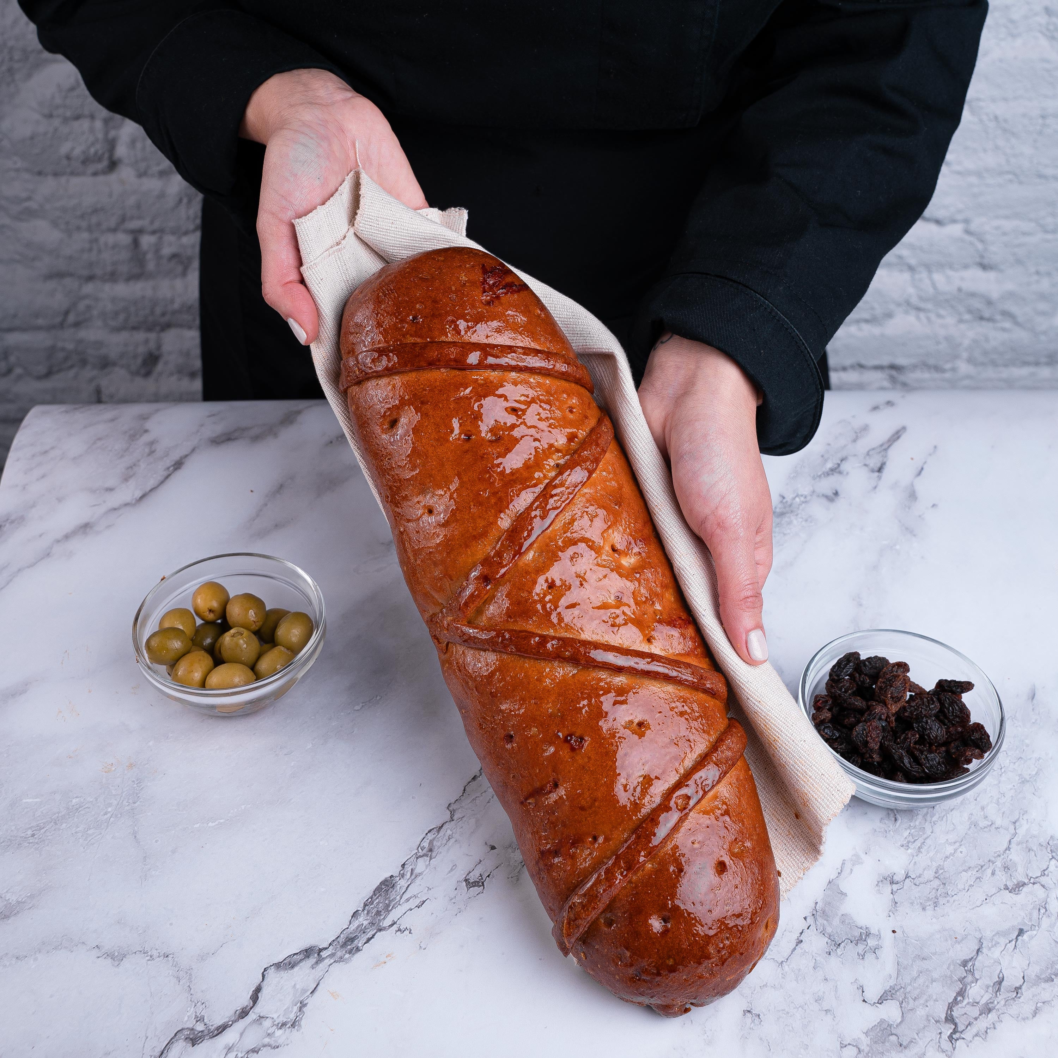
Report the longest visible dimension of the glossy brown crust at pixel (559,628). (Unit: centimeters) Return JSON.
Answer: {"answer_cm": 35.7}
distance from camera to the folded cloth napkin at pixel (754,689), in centimeters? Return JSON.
Answer: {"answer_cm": 64.5}
In terms of distance to the camera, which is greater: the glossy brown crust at pixel (559,628) or the glass bowl at pixel (925,675)? Return JSON.
Answer: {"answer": "glass bowl"}
Would a ruler show the glossy brown crust at pixel (559,628) as wider than 6.6 cm? Return JSON.
Answer: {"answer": true}
need width of the bowl of raisin at pixel (903,715)
(Unit: centimeters) Return JSON.
Answer: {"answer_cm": 10.3}
Is the glass bowl at pixel (925,675) small enough across to fit a 15 cm opening? Return JSON.
Answer: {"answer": true}
